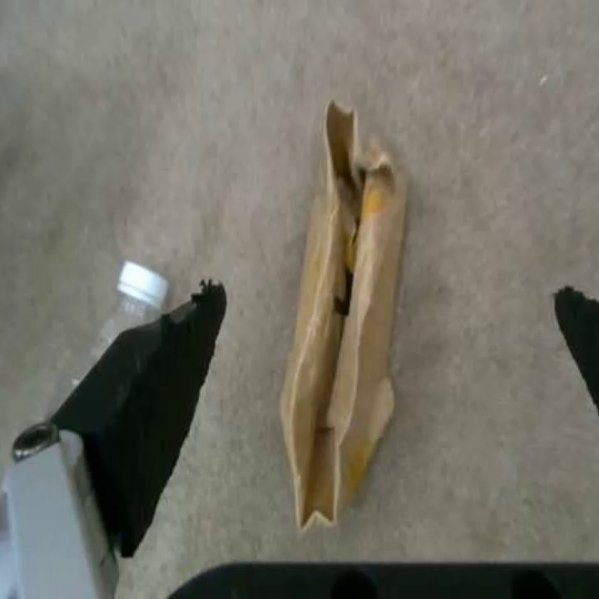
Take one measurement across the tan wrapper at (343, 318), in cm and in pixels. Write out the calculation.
Physical size ≈ 6.6 cm
Opposite edges: (297, 311), (394, 327)
Apparent size = √((394 − 297)² + (327 − 311)²) = 98 px
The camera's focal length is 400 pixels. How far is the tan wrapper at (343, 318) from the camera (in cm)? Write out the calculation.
Distance = focal length × physical size / apparent size = 400 × 6.6 / 98 = 26.9 cm
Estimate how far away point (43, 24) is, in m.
0.410
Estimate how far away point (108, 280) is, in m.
0.337
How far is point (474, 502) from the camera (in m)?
0.254
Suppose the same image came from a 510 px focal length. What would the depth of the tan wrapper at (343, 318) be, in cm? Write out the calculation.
Distance = focal length × physical size / apparent size = 510 × 6.6 / 98 = 34.3 cm
